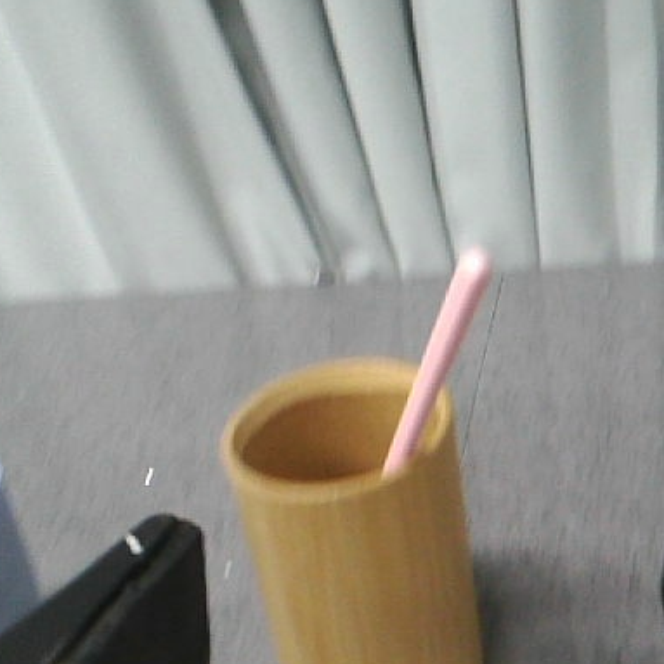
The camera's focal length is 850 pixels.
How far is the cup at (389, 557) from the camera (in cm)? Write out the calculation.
Physical size ≈ 7.4 cm
Endpoints: (262, 592), (467, 537)
Size in the image = sqrt((467 - 262)^2 + (592 - 537)^2) = 212 px
Distance from the camera = focal length * physical size / size in the image = 850 * 7.4 / 212 = 29.7 cm
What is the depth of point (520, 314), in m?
0.633
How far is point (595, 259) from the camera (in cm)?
69.1
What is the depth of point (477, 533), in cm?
43.2
